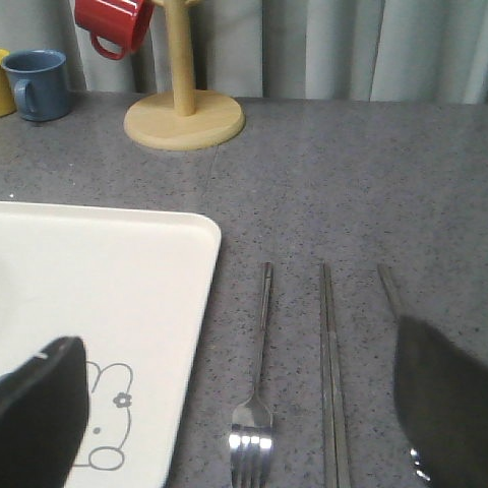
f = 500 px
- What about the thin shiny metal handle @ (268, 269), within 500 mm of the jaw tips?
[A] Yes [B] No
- A
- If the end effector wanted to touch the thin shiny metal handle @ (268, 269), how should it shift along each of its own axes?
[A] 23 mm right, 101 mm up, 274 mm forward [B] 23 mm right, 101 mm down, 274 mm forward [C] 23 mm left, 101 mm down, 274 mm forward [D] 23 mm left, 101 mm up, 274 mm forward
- B
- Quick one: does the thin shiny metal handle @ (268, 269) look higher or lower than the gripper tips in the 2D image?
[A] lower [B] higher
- B
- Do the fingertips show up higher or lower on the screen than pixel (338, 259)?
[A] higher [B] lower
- B
